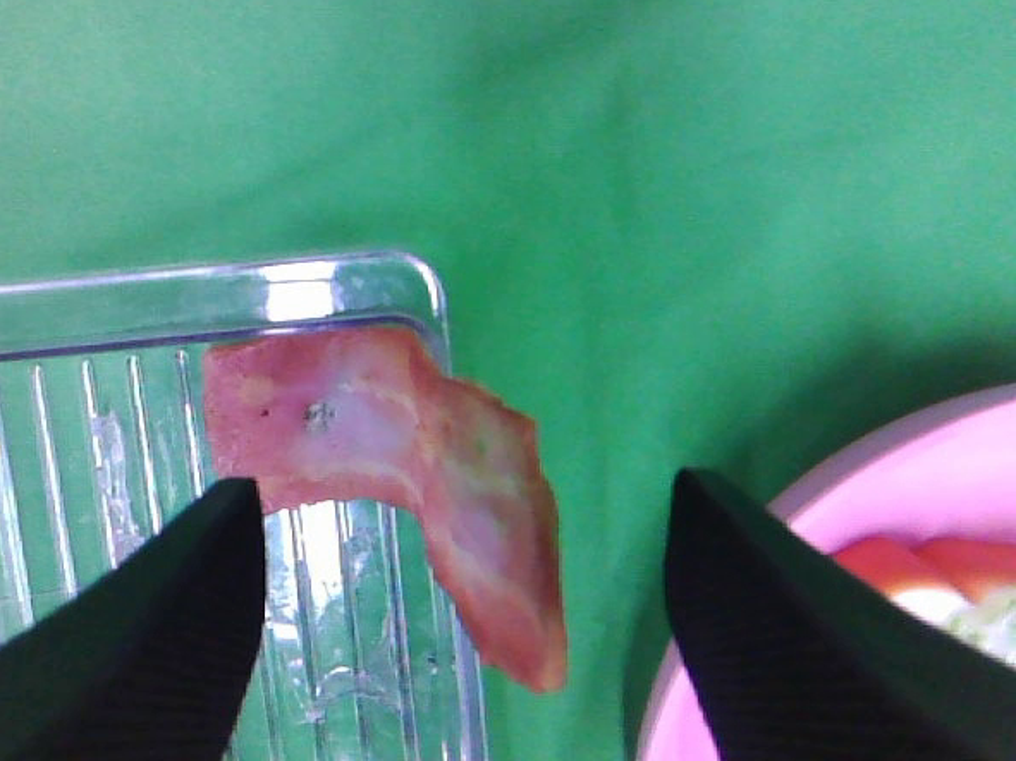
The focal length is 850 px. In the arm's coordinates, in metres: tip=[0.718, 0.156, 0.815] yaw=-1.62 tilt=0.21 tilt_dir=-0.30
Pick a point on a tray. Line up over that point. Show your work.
Tray: at (21, 452)
Spot straight below the gripper: (456, 503)
Gap right in the image ≈ -0.096 m
Gap up in the image ≈ -0.016 m (measured in the arm's xy plane; from this camera angle, the point appears above the landing spot)
Image right, in the arm's axes = (cos(yaw), sin(yaw)) = (cos(-1.62), sin(-1.62)) = (-0.049, -0.999)
Image up, in the arm's axes = (-sin(yaw), cos(yaw)) = (0.999, -0.049)
Move = gap right × image right + gap up × image up = -0.096 × (-0.049, -0.999) + (-0.016) × (0.999, -0.049) = (-0.011, 0.097) m
Goal = tip + move = (0.718, 0.156) + (-0.011, 0.097) = (0.707, 0.253) m
Distance to move = √((-0.011)² + 0.097²) = 0.098 m
Lined up already (within 0.02 m)? 0.098 ≥ 0.02, so no
